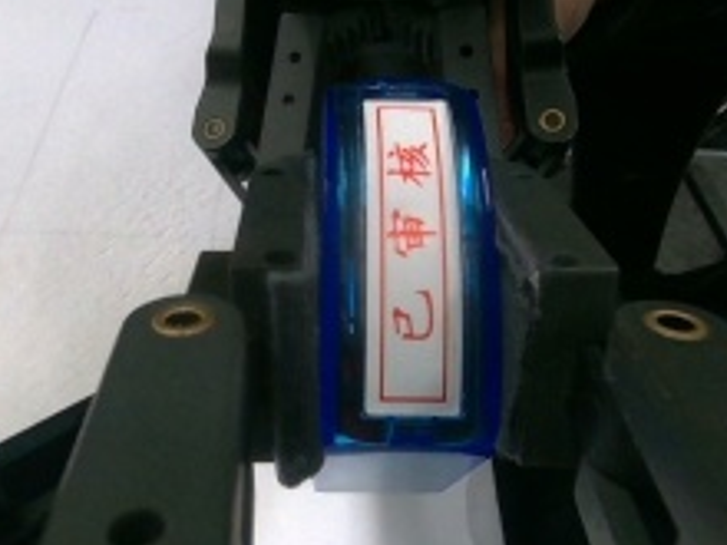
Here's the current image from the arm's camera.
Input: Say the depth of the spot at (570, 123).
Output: 5.9 inches
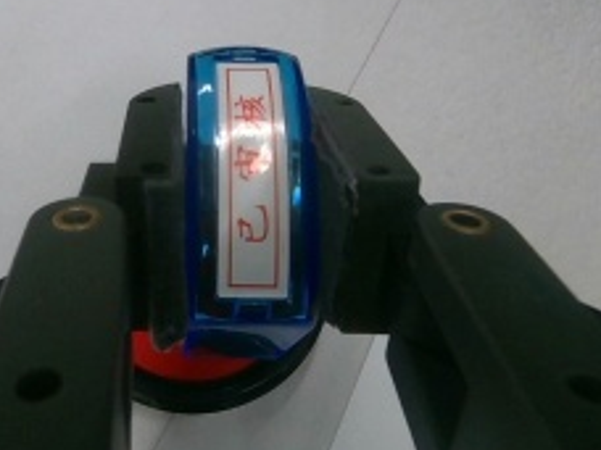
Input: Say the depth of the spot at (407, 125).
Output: 7.2 inches
